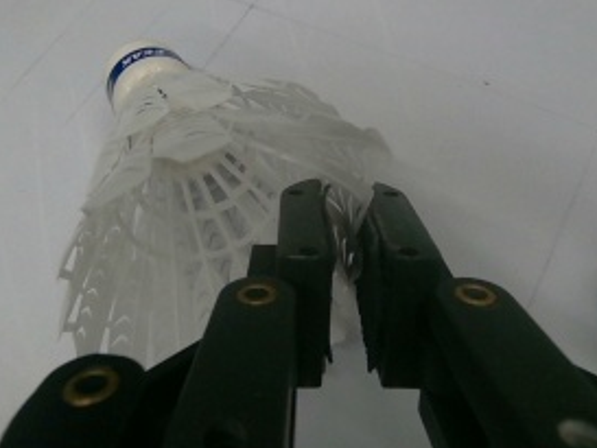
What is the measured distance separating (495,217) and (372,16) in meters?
0.08

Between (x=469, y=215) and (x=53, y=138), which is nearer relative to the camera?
(x=469, y=215)

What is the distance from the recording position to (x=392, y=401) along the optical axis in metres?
0.11

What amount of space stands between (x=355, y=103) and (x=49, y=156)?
101 mm

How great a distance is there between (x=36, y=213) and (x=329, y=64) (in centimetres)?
10.4

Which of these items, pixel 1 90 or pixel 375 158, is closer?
pixel 375 158

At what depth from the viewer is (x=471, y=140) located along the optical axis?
0.450 feet

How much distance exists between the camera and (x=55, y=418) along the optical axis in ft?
0.17

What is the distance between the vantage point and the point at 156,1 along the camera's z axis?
177 mm

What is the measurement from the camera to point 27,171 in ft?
0.51

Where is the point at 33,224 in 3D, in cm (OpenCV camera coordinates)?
(-8.1, 0.0, 14.6)

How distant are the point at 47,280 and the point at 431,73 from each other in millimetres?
132

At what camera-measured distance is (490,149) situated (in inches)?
5.32

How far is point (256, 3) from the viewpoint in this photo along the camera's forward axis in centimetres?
17.0

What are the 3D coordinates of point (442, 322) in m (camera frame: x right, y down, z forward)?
(0.020, 0.014, 0.067)

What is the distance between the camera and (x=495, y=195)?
13.0 cm

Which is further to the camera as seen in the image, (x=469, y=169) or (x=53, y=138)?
(x=53, y=138)
